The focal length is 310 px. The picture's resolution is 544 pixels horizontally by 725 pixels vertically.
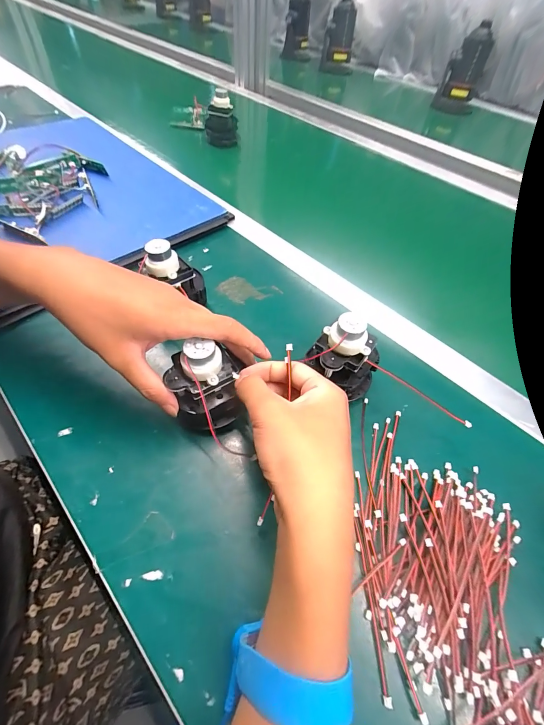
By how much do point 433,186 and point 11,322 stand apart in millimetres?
766

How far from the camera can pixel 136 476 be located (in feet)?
0.860

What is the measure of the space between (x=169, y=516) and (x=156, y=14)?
189.0cm

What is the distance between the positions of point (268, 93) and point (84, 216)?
69.0cm

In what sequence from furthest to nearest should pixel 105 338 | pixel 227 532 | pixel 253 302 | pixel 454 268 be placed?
pixel 454 268 → pixel 253 302 → pixel 227 532 → pixel 105 338

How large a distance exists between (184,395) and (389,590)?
0.211 metres

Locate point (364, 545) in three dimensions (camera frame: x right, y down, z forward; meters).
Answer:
(0.071, 0.140, 0.238)

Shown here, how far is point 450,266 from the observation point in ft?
2.626

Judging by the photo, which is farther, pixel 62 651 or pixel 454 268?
pixel 454 268

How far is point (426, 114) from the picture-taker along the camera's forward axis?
3.247 feet

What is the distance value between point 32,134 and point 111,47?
0.846 meters

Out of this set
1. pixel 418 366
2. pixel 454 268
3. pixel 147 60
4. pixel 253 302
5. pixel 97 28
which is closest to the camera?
pixel 418 366

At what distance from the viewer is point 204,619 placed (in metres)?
0.212

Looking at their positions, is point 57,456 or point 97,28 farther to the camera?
point 97,28

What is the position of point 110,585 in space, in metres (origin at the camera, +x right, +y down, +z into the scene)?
(-0.113, 0.156, 0.218)

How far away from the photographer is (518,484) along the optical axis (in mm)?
279

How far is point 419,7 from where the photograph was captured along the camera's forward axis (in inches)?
35.18

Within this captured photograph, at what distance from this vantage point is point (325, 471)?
0.167m

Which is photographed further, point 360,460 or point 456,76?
point 456,76

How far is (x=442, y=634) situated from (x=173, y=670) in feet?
0.568

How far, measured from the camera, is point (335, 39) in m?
0.972

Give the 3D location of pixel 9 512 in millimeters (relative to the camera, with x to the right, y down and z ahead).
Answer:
(-276, 157, 327)

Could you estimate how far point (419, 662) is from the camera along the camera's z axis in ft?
0.653
